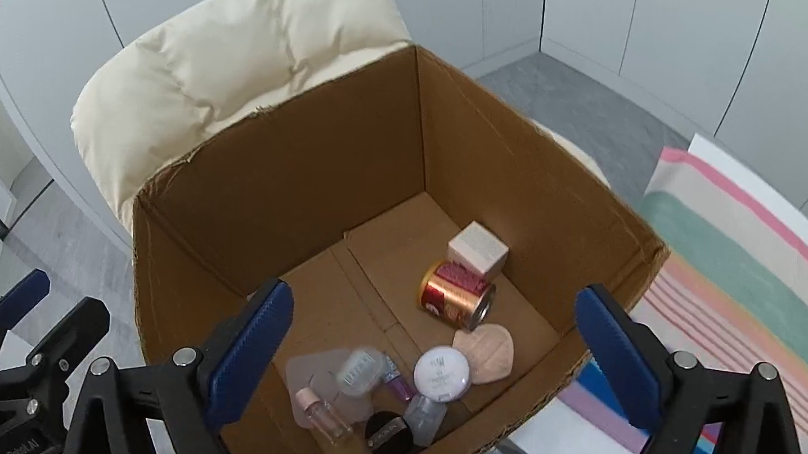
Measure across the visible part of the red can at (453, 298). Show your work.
Real span ≈ 5.5 cm
Edges: (442, 319), (469, 270)
Span in the image = √((469 - 442)² + (319 - 270)²) = 56 px
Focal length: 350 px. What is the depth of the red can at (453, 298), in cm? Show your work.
Distance from the camera = focal length · real span / span in the image = 350 · 5.5 / 56 = 34.4 cm
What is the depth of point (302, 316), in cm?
36.4
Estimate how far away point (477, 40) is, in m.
1.267
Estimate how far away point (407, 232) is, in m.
0.430
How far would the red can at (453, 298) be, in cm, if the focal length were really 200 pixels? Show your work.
Distance from the camera = focal length · real span / span in the image = 200 · 5.5 / 56 = 19.6 cm
